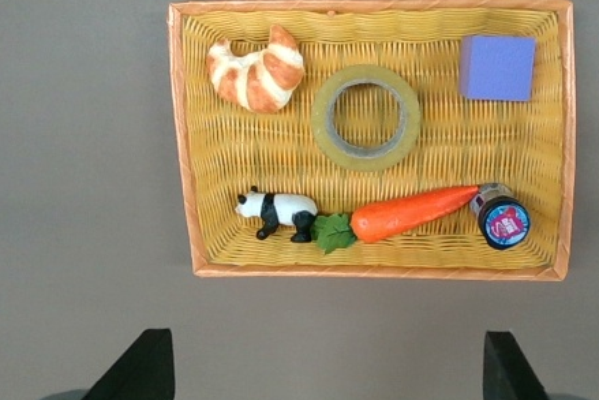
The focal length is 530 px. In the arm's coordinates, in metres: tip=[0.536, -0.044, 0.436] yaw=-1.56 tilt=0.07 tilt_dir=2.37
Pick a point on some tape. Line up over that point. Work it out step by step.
Tape: at (355, 157)
Spot straight below the gripper: (370, 170)
Gap right in the picture ~ -0.016 m
Gap up in the picture ~ 0.014 m
Picture right, in the arm's axes = (cos(yaw), sin(yaw)) = (cos(-1.56), sin(-1.56)) = (0.011, -1.000)
Picture up, in the arm's axes = (-sin(yaw), cos(yaw)) = (1.000, 0.011)
Move = gap right * picture right + gap up * picture up = -0.016 * (0.011, -1.000) + 0.014 * (1.000, 0.011) = (0.014, 0.016) m
Goal = tip + move = (0.536, -0.044) + (0.014, 0.016) = (0.550, -0.028) m
Distance to move = sqrt(0.014**2 + 0.016**2) = 0.021 m
Already lined up (within 0.02 m)? 0.021 >= 0.02, so no
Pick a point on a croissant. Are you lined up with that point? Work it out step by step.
Croissant: at (258, 81)
Spot straight below the gripper: (370, 170)
Gap right in the picture ~ -0.112 m
Gap up in the picture ~ 0.095 m
Picture right, in the arm's axes = (cos(yaw), sin(yaw)) = (cos(-1.56), sin(-1.56)) = (0.011, -1.000)
Picture up, in the arm's axes = (-sin(yaw), cos(yaw)) = (1.000, 0.011)
Move = gap right * picture right + gap up * picture up = -0.112 * (0.011, -1.000) + 0.095 * (1.000, 0.011) = (0.094, 0.113) m
Goal = tip + move = (0.536, -0.044) + (0.094, 0.113) = (0.630, 0.069) m
Distance to move = sqrt(0.094**2 + 0.113**2) = 0.147 m
Lined up (within 0.02 m)? 0.147 >= 0.02, so no
